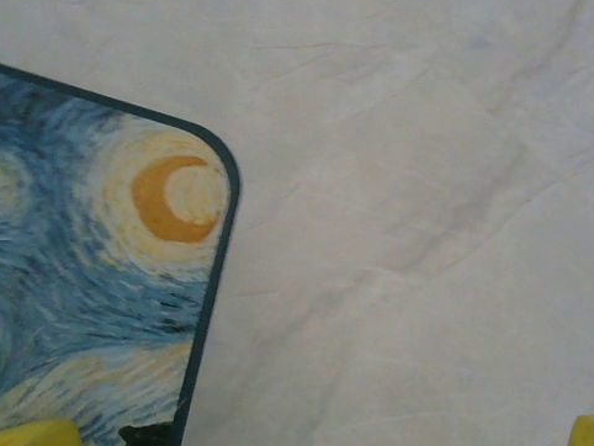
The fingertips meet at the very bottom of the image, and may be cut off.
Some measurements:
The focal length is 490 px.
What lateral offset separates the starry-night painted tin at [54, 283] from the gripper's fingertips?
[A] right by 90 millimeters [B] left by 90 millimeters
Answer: B
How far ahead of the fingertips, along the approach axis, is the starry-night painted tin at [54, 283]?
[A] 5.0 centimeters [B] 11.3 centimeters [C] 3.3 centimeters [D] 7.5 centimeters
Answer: D
